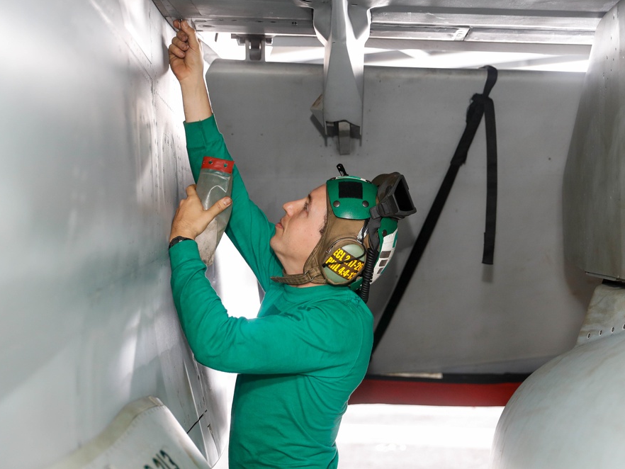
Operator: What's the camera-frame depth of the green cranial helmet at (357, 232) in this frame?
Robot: 1.75 meters.
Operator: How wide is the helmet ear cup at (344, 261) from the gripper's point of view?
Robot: 0.08 meters.
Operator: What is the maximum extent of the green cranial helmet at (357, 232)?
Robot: 0.27 meters.
